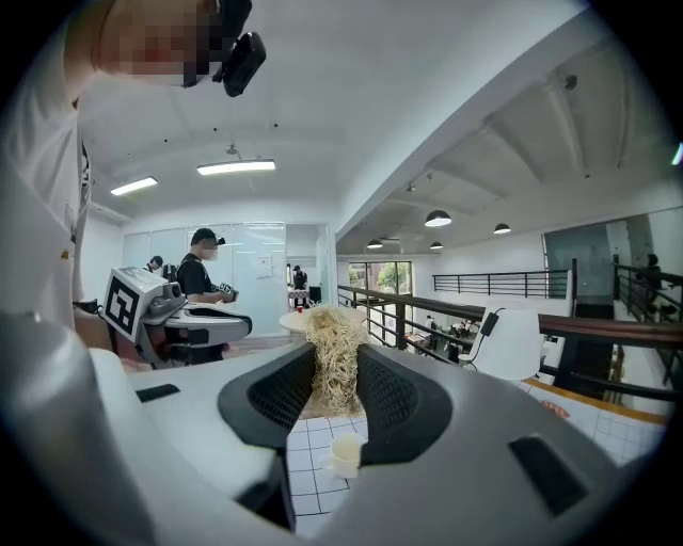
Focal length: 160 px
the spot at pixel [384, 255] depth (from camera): 22 feet
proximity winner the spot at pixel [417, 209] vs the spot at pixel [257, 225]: the spot at pixel [257, 225]
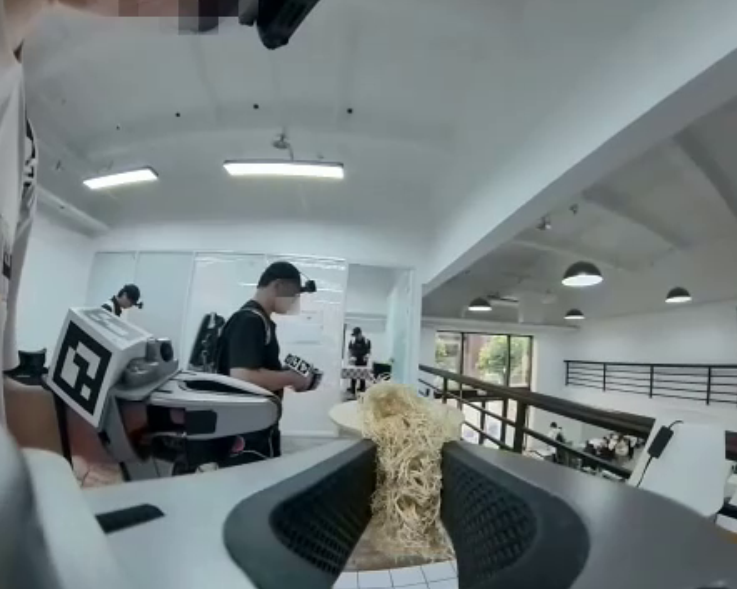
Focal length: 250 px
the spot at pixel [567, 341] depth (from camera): 21 feet
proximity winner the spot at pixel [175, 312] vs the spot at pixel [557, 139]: the spot at pixel [557, 139]
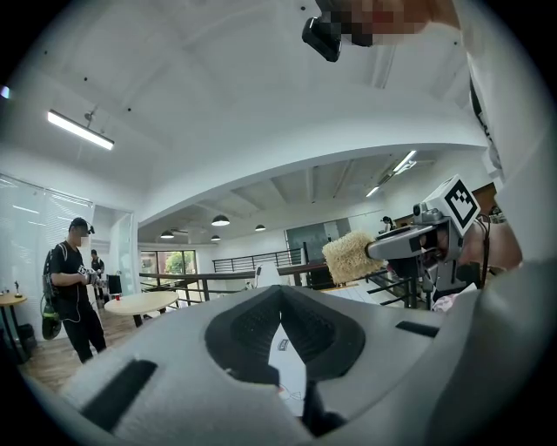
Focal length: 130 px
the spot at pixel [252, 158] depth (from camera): 5 feet
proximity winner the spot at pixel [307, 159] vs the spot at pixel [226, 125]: the spot at pixel [307, 159]
